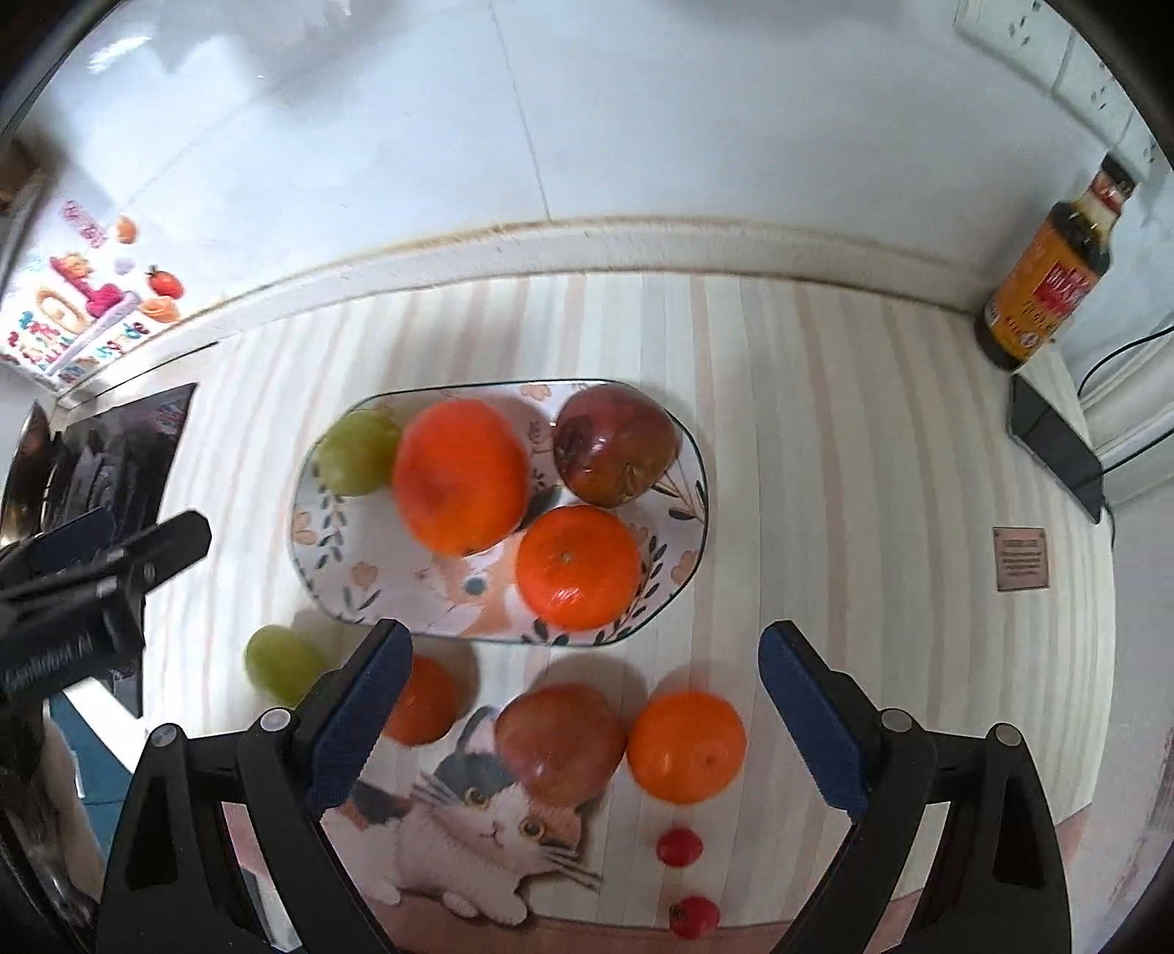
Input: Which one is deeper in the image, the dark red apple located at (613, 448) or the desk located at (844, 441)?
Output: desk
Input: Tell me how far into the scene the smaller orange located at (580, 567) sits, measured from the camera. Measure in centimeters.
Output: 21.1
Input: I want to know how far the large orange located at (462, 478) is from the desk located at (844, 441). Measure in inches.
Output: 9.5
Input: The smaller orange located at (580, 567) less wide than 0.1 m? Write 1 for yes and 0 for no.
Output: 1
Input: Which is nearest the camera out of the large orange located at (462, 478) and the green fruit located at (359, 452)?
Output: large orange
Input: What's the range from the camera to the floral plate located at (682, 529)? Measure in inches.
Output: 9.7
